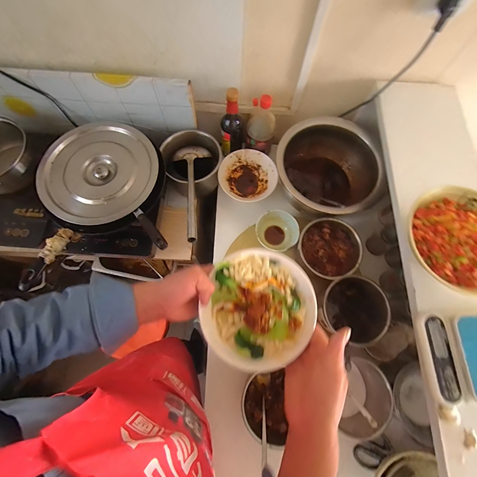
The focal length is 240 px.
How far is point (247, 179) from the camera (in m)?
0.718
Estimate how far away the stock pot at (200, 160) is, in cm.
72.6
